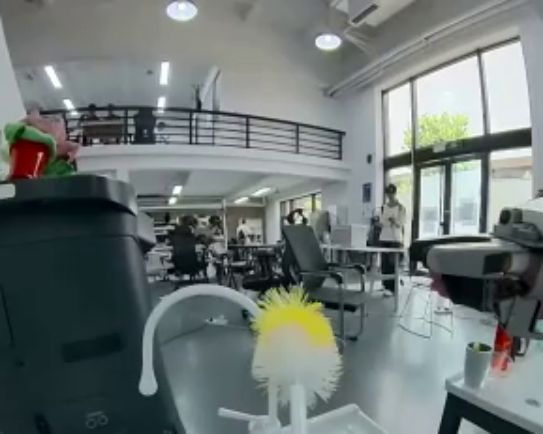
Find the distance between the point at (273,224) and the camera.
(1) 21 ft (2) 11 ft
(1) 21 ft
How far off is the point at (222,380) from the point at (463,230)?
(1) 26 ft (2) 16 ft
(2) 16 ft
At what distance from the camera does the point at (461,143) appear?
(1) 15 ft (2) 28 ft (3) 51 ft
(1) 15 ft
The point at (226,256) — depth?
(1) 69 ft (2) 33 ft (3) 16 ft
(3) 16 ft
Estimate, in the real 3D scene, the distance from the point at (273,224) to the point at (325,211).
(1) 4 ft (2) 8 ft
(1) 4 ft
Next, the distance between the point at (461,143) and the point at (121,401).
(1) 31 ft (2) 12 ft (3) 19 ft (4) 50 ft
(3) 19 ft
